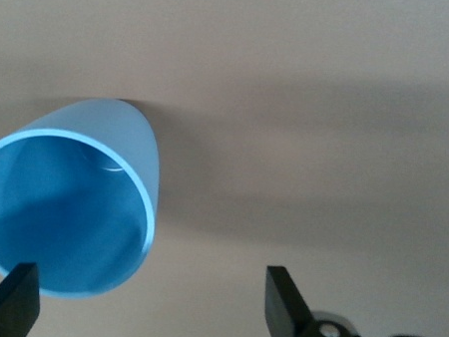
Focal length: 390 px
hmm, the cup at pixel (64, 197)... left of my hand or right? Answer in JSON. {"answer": "left"}
